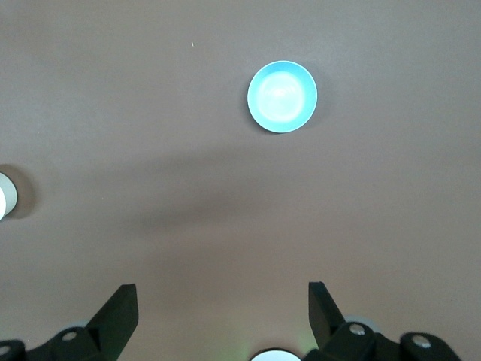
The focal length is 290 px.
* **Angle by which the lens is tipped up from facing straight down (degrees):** 15
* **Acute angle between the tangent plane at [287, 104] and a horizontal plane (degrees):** 2
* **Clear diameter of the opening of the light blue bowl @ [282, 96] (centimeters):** 11
